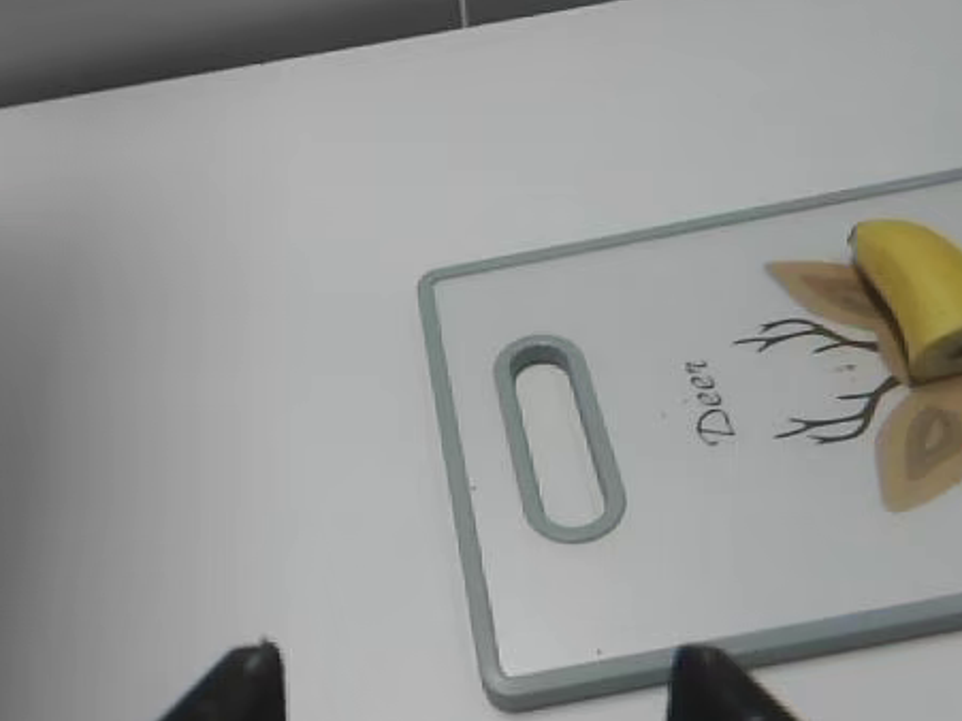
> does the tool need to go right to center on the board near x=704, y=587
Yes
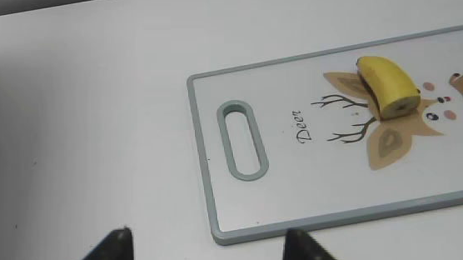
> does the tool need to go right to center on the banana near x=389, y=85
Yes
